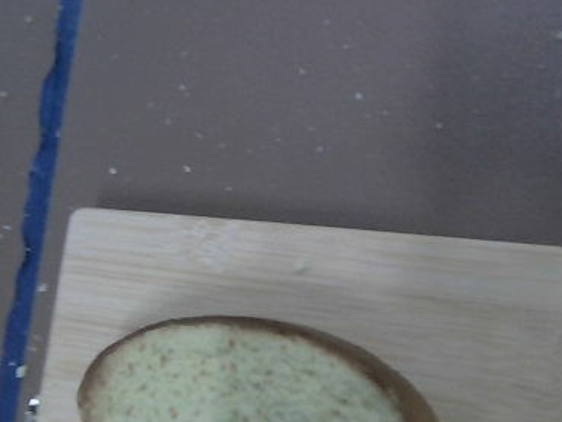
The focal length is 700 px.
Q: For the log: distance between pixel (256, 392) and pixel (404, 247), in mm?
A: 57 millimeters.
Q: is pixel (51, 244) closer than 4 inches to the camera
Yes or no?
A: No.
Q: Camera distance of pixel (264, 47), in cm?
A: 23.6 centimeters.
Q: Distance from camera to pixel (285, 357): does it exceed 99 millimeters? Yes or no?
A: Yes.
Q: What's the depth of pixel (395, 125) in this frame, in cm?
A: 21.3 centimeters.
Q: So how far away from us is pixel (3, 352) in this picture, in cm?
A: 25.2 centimeters.
